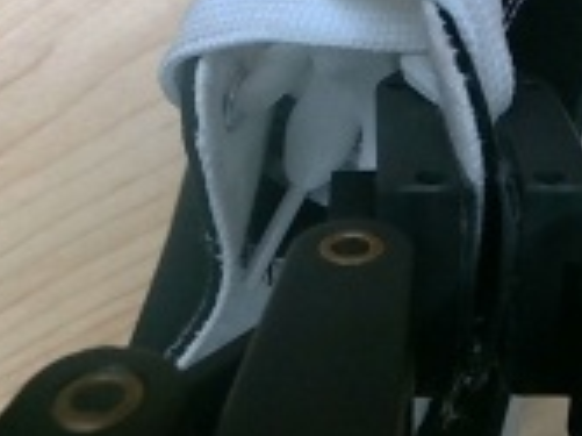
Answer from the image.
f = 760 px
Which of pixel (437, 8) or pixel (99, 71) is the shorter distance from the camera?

pixel (437, 8)

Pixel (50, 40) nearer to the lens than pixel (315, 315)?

no

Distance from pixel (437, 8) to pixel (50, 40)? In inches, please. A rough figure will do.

roughly 6 in

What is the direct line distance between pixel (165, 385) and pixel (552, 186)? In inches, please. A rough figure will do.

roughly 2 in

